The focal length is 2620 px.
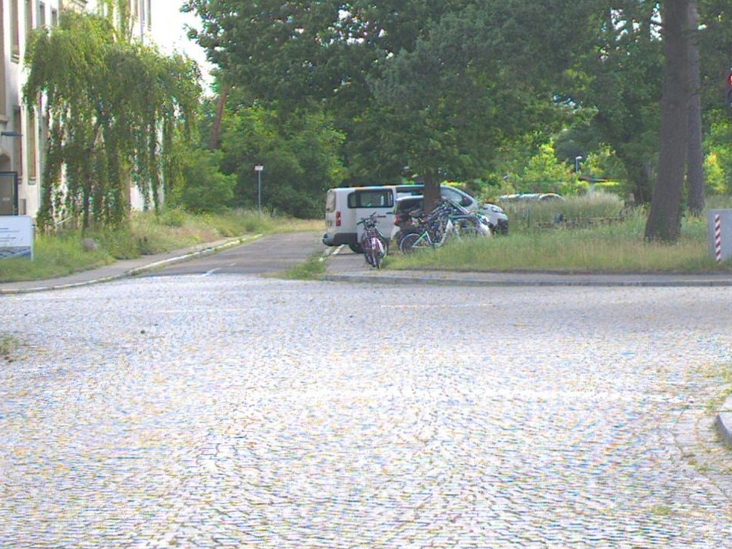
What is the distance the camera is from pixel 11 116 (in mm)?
70933

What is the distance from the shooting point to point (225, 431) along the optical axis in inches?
671

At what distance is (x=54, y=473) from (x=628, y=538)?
428 cm

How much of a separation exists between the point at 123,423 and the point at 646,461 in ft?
14.1

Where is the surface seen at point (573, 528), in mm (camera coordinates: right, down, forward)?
(945, 1152, 11955)

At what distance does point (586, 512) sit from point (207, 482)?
2.44 metres

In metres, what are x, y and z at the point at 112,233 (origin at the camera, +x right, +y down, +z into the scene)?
(-6.83, -1.09, 70.95)

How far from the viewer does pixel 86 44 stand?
74.4m

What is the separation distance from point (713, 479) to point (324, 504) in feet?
8.20

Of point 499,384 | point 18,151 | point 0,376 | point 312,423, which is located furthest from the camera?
point 18,151

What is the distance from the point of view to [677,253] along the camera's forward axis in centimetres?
4559

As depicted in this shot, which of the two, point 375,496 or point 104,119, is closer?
point 375,496

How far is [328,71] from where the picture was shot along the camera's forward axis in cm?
6411

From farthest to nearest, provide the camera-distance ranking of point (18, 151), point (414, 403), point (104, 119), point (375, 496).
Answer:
point (104, 119)
point (18, 151)
point (414, 403)
point (375, 496)

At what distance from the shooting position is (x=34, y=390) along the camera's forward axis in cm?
2146

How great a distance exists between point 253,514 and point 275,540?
996 millimetres

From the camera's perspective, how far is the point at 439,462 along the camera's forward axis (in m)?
15.0

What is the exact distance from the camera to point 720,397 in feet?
65.5

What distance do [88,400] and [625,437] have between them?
212 inches

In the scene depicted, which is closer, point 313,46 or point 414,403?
point 414,403

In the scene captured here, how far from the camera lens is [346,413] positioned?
59.6 ft

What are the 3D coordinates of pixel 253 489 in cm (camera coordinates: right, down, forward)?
(-59, 111, 1366)

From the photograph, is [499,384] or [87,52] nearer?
[499,384]
